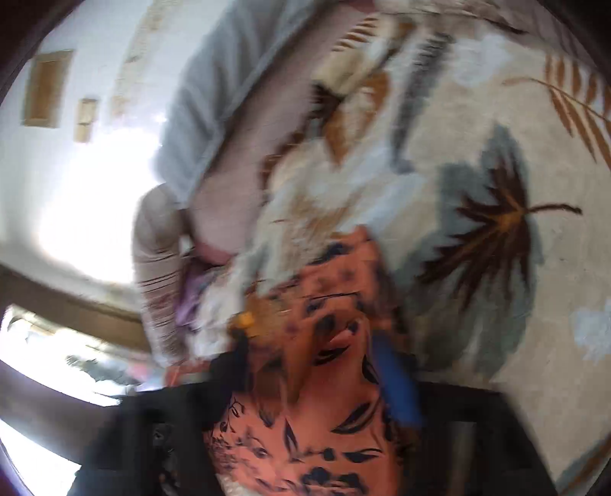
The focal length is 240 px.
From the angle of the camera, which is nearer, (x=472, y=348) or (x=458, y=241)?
(x=472, y=348)

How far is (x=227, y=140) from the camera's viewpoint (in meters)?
0.380

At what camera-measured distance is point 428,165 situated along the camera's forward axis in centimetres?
15.7

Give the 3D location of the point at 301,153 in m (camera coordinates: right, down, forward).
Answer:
(-0.014, -0.186, 0.346)

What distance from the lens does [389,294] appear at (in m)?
0.162

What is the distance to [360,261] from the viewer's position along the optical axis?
0.595 ft

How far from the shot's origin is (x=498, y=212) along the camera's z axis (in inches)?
4.25

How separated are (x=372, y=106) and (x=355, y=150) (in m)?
0.072

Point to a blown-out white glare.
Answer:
(95, 206)

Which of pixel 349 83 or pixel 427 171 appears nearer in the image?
pixel 427 171

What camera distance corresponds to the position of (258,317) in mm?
312

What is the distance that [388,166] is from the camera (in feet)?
0.653

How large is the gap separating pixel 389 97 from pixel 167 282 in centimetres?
60.7

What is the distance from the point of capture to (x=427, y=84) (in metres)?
0.161

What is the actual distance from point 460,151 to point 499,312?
118 mm

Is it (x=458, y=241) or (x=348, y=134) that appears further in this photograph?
(x=348, y=134)

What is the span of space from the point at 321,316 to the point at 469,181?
16.0 cm

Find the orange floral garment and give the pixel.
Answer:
(305, 438)

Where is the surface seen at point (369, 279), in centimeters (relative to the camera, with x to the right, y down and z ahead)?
(4.4, 0.8, 17.3)
